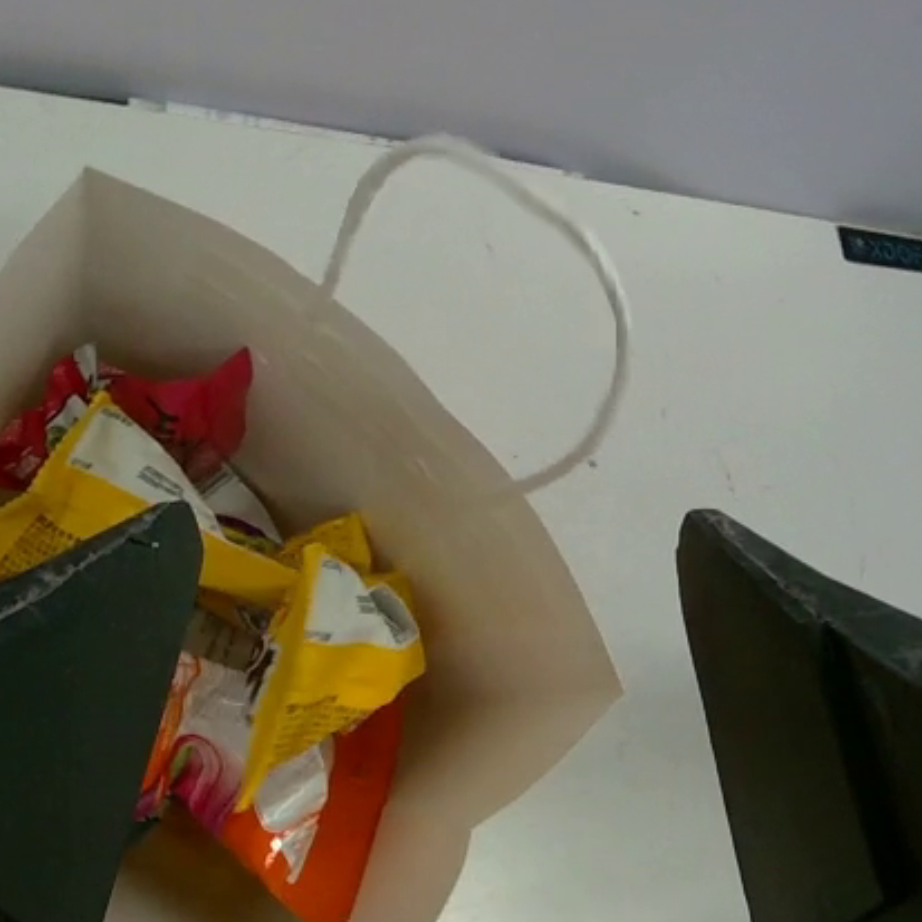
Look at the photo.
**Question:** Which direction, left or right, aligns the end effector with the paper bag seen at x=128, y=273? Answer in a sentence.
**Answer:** To center on the paper bag seen at x=128, y=273, the arm must translate left.

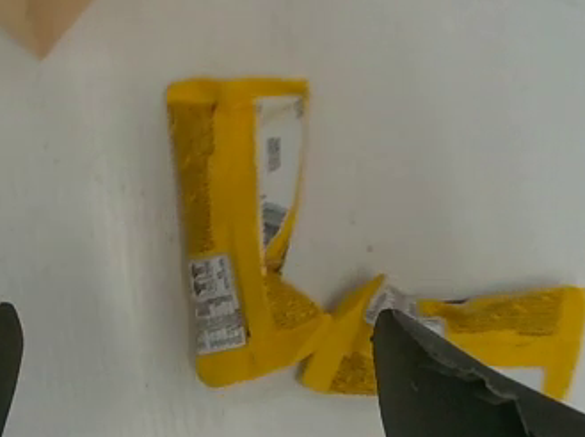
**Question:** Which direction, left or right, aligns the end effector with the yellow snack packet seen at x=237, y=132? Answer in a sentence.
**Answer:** To center on the yellow snack packet seen at x=237, y=132, the arm must translate right.

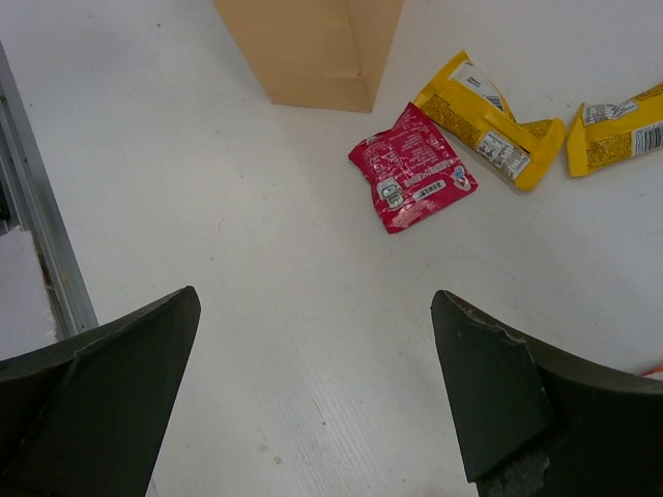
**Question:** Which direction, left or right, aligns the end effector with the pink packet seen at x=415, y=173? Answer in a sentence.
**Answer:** To center on the pink packet seen at x=415, y=173, the arm must translate right.

